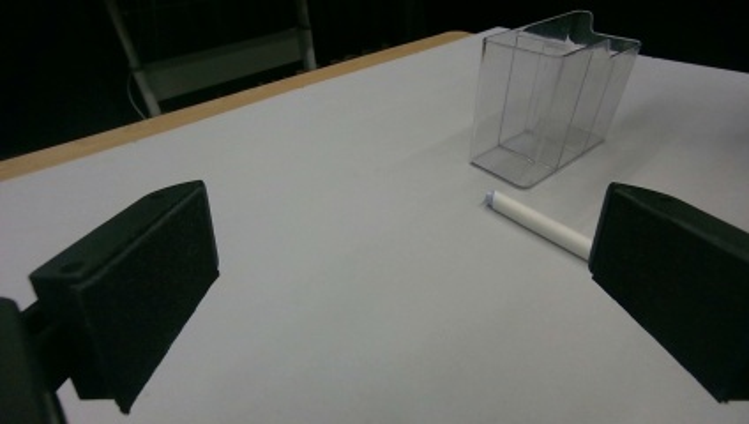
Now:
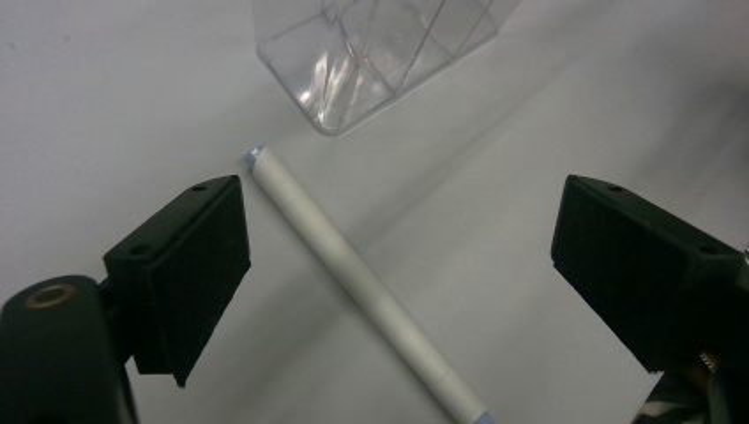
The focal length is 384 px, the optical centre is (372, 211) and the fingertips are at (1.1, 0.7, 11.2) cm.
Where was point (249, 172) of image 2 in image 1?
[488, 206]
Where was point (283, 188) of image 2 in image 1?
[514, 202]
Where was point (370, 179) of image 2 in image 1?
[561, 203]
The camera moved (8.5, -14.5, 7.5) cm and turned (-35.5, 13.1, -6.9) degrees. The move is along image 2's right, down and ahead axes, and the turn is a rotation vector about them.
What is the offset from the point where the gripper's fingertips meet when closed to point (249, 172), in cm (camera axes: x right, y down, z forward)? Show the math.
Same point in image 1: (488, 206)
Lens distortion: small
Corrected for the turn = (488, 206) rotated by (35.5, -13.1, 6.9) degrees = (425, -51)
Disparity in y = -51 − 172 = -223 px
Pixels from centre = -51 − 211 = -262 px
Depth = (focal length × move down − pixels from centre × move ahead) ÷ disparity = (384 × (-14.5) − (-262) × 7.5) ÷ (-223) = (-5568 − (-1965)) ÷ (-223) = -3603 ÷ (-223) = 16.2 cm
Right of the camera = (x − centre x) × depth ÷ focal length = (249 − 372) × 16.2 ÷ 384 = -5.2 cm
Down from the camera = (y − centre y) × depth ÷ focal length = (172 − 211) × 16.2 ÷ 384 = -1.6 cm
Offset = (right, down, depth) − fingertips = (-5.2, -1.6, 16.2) − (1.1, 0.7, 11.2) = (-6.3, -2.3, 5.0) cm
Would closing now pinch that exact spot? no
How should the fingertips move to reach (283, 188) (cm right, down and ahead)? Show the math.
Same point in image 1: (514, 202)
Lens distortion: small
Corrected for the turn = (514, 202) rotated by (35.5, -13.1, 6.9) degrees = (454, -50)
Disparity in y = -50 − 188 = -238 px
Pixels from centre = -50 − 211 = -261 px
Depth = (focal length × move down − pixels from centre × move ahead) ÷ disparity = (384 × (-14.5) − (-261) × 7.5) ÷ (-238) = (-5568 − (-1957.5)) ÷ (-238) = -3610.5 ÷ (-238) = 15.2 cm
Right of the camera = (x − centre x) × depth ÷ focal length = (283 − 372) × 15.2 ÷ 384 = -3.5 cm
Down from the camera = (y − centre y) × depth ÷ focal length = (188 − 211) × 15.2 ÷ 384 = -0.9 cm
Offset = (right, down, depth) − fingertips = (-3.5, -0.9, 15.2) − (1.1, 0.7, 11.2) = (-4.6, -1.6, 4.0) cm
Would closing now pinch that exact spot? no
